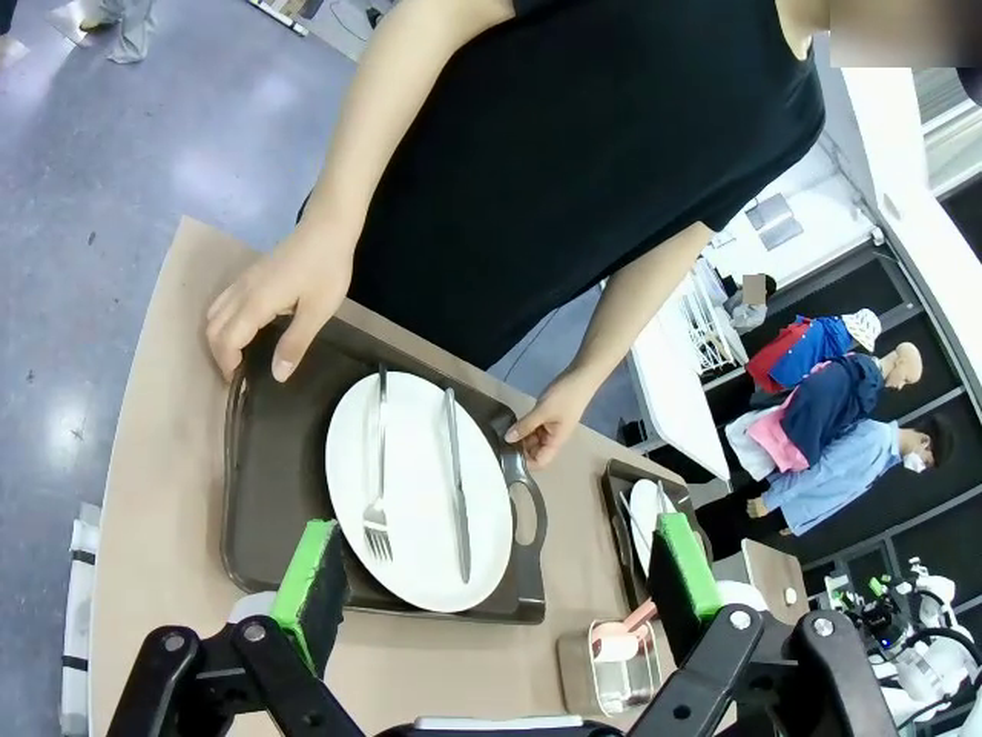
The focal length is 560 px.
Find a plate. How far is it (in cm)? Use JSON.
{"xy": [421, 575], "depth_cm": 52.0}
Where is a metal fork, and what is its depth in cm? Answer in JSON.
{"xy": [373, 521], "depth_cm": 50.6}
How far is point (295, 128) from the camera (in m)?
2.030
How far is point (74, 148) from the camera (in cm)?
117.4
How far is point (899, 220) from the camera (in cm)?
373.6
